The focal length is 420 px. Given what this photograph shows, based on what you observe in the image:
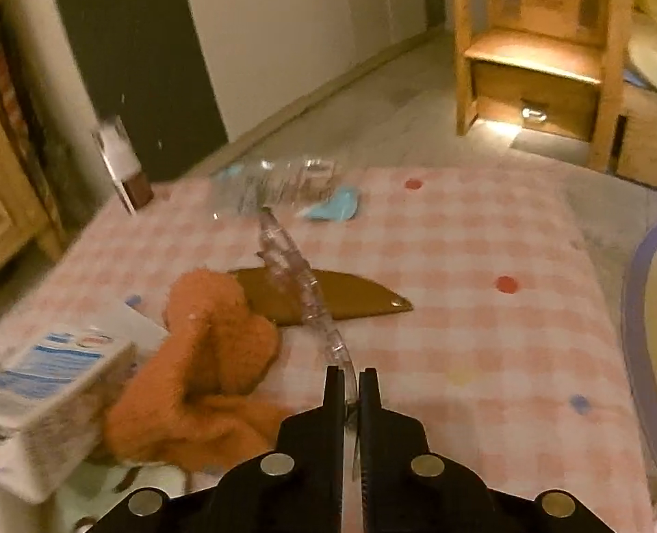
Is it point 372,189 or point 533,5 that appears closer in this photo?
point 372,189

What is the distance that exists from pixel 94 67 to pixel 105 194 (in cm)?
46.3

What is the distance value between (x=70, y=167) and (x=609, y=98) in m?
1.62

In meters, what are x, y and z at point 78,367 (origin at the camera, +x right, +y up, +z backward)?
(-0.124, -0.048, -0.178)

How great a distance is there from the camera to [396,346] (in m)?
0.23

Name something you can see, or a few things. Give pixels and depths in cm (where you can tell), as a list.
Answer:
- crumpled clear wrapper (277, 184)
- pink checked bedcover (482, 259): 26.7 cm
- light blue scrap (335, 208): 32.6 cm

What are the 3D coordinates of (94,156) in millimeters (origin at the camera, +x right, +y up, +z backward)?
(-680, 323, -1064)

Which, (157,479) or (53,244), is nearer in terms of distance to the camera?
(157,479)

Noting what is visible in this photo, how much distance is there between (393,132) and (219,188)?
3.475ft

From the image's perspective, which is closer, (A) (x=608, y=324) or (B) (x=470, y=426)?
(B) (x=470, y=426)

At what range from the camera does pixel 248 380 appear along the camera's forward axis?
208mm

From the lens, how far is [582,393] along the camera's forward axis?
0.614ft

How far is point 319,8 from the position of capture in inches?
55.17

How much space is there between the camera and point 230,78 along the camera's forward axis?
1.22 m

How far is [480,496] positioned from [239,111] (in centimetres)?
138.4

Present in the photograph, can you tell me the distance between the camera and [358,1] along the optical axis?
5.137 feet

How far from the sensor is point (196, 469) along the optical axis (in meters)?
0.19

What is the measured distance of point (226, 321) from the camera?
0.20 meters
